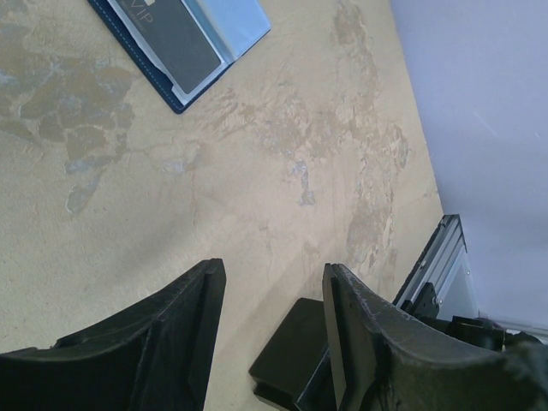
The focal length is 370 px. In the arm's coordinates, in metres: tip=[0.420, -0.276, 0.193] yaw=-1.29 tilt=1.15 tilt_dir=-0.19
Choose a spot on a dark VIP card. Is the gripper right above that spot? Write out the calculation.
Dark VIP card: at (162, 19)
Where the gripper would land: (109, 257)
Error right in the picture ~ 0.023 m
Error up in the picture ~ 0.191 m
Picture right, in the arm's axes = (cos(yaw), sin(yaw)) = (cos(-1.29), sin(-1.29)) = (0.277, -0.961)
Picture up, in the arm's axes = (-sin(yaw), cos(yaw)) = (0.961, 0.277)
Move = error right * picture right + error up * picture up = 0.023 * (0.277, -0.961) + 0.191 * (0.961, 0.277) = (0.190, 0.031) m
Goal = tip + move = (0.420, -0.276) + (0.190, 0.031) = (0.610, -0.245) m
Length of the move = sqrt(0.190**2 + 0.031**2) = 0.193 m
Lined up (within 0.02 m)? 0.193 >= 0.02, so no
